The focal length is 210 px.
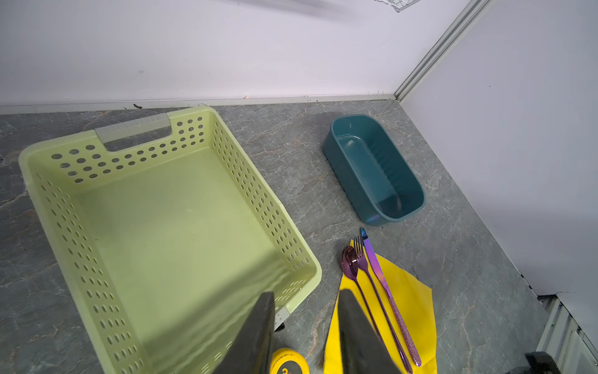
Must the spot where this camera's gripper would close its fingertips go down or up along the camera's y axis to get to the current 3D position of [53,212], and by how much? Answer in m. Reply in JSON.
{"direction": "up", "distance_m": 0.024}

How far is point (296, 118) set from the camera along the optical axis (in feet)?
1.685

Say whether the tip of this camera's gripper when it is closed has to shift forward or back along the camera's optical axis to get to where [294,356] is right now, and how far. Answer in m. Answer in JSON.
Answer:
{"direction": "forward", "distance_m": 0.175}

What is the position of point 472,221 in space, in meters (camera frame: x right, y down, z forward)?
(0.478, 0.097, 0.593)

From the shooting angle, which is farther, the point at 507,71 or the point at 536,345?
the point at 507,71

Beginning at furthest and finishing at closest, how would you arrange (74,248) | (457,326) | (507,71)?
(507,71) > (457,326) > (74,248)

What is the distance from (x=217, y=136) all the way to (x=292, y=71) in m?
0.269

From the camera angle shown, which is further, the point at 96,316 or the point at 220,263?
the point at 220,263

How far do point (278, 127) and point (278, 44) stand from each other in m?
0.155

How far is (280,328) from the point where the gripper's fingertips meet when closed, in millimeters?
248

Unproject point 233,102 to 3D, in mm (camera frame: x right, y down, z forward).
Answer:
(-157, -174, 476)

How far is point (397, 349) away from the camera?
348 millimetres

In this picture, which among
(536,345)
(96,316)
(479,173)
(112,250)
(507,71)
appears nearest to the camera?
(96,316)

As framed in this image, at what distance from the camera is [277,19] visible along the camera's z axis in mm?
394

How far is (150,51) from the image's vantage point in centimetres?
34.5

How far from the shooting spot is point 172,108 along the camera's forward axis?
40.1 centimetres

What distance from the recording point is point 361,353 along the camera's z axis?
0.202 feet

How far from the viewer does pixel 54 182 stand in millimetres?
246

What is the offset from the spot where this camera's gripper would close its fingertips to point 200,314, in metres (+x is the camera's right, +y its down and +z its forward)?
(-0.132, 0.107, 0.178)

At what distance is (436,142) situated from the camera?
734 mm

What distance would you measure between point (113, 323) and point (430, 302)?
496mm

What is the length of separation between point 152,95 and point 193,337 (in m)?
0.400

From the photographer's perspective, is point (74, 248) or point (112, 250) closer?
point (74, 248)

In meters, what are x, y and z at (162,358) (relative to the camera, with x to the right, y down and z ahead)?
(-0.162, 0.187, 0.240)

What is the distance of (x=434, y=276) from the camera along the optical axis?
1.475ft

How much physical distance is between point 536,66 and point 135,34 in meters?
0.861

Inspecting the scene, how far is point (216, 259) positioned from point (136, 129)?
7.69 inches
